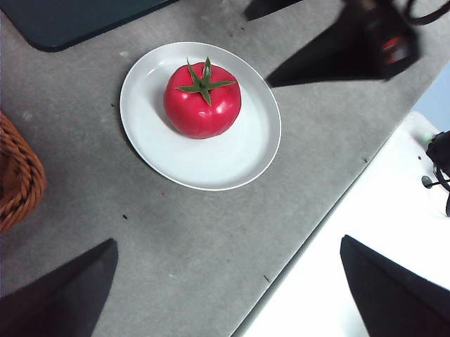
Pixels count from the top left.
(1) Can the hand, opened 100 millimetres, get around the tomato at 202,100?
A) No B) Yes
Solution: B) Yes
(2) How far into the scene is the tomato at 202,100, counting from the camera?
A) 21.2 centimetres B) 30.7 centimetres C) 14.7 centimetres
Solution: B) 30.7 centimetres
